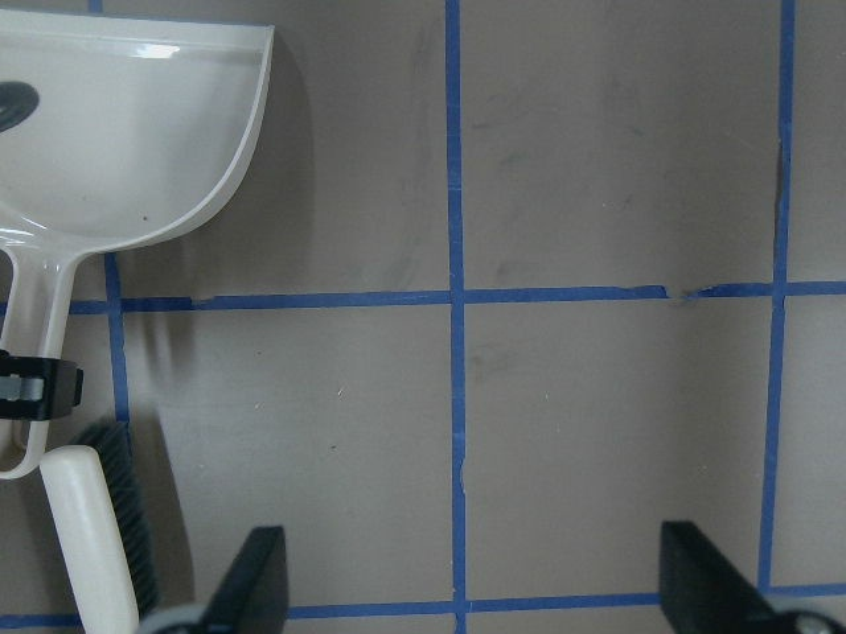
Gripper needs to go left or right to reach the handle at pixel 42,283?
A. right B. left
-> B
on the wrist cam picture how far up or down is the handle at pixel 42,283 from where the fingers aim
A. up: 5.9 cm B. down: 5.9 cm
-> A
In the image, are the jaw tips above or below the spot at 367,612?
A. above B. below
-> A
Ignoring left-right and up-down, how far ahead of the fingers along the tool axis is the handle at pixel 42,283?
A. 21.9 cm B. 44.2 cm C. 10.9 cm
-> A
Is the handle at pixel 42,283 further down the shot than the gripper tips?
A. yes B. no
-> B
